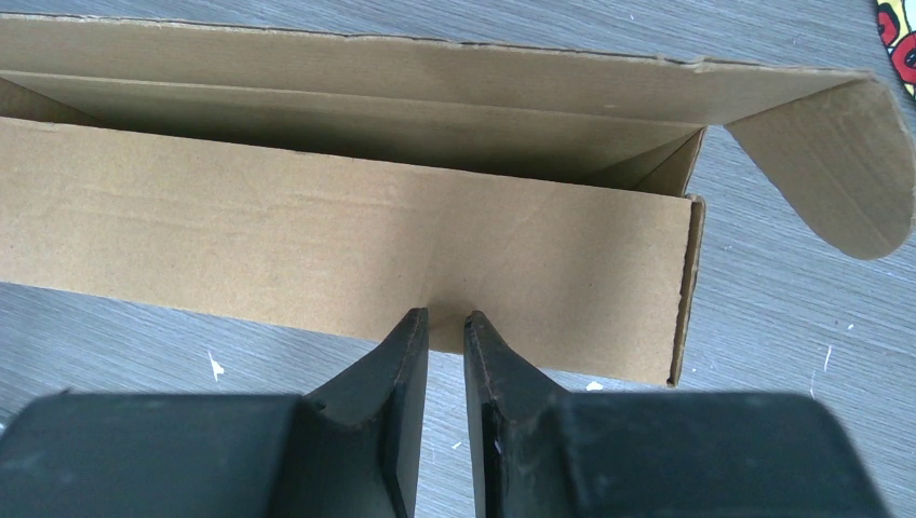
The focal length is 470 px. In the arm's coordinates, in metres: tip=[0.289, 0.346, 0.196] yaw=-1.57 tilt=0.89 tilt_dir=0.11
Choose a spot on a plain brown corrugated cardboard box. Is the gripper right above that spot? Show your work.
Plain brown corrugated cardboard box: pixel (487, 196)
Where the gripper would land: (443, 321)
Gap right in the image ≈ 0.014 m
Gap up in the image ≈ 0.040 m
Image right, in the arm's axes = (cos(yaw), sin(yaw)) = (cos(-1.57), sin(-1.57)) = (0.001, -1.000)
Image up, in the arm's axes = (-sin(yaw), cos(yaw)) = (1.000, 0.001)
Move = gap right × image right + gap up × image up = 0.014 × (0.001, -1.000) + 0.040 × (1.000, 0.001) = (0.040, -0.014) m
Target = tip + move = (0.289, 0.346) + (0.040, -0.014) = (0.329, 0.332) m
Distance to move = √(0.040² + (-0.014)²) = 0.042 m
Lined up (within 0.02 m)? 0.042 ≥ 0.02, so no
